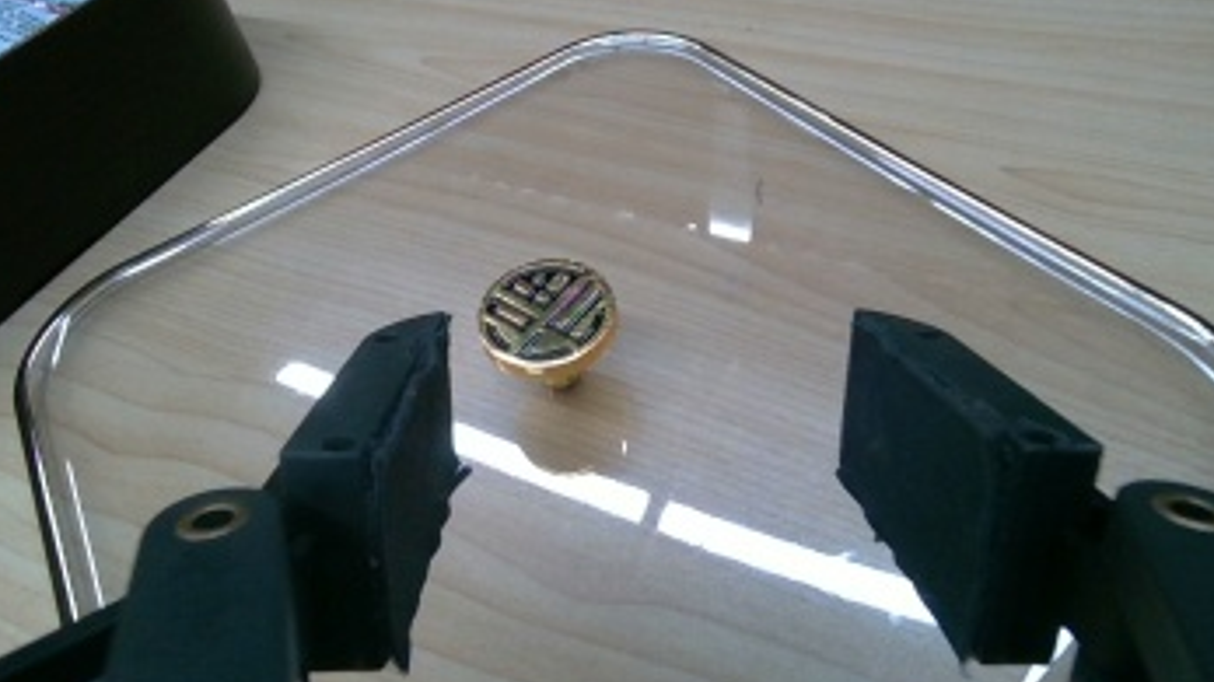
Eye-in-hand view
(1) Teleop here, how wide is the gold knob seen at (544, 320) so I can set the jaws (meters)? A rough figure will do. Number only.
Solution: 0.03
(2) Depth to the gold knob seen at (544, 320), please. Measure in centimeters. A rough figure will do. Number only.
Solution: 18
